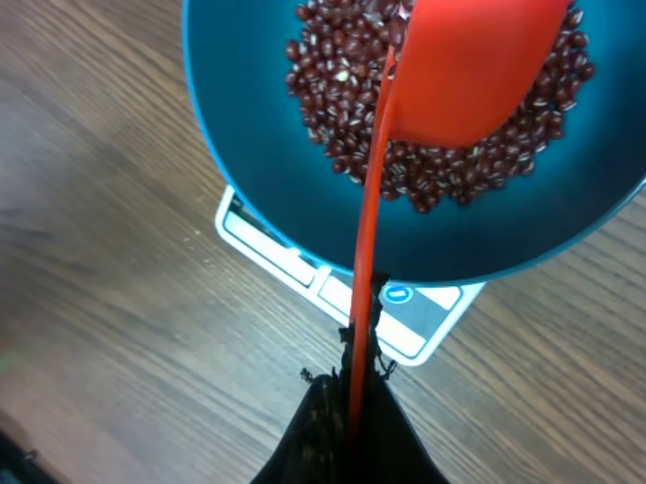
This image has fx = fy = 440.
**Checking: how far is the spot at column 115, row 346 from the spot at column 288, row 210, in cm?**
24.9

**The spot at column 619, row 313 and the spot at column 175, row 254: distance, in cm?**
27.6

**For this image, determine the depth of the spot at column 479, row 355. I need it in cm.**
24.6

**Out of the spot at column 288, row 210 and the spot at column 115, row 346, which is closer in?**
spot at column 288, row 210

**Which of the spot at column 234, row 127 and the spot at column 175, row 254 is the camera farther from?**
spot at column 175, row 254

**The spot at column 619, row 313 is how far from the camera, in cm?**
21.4

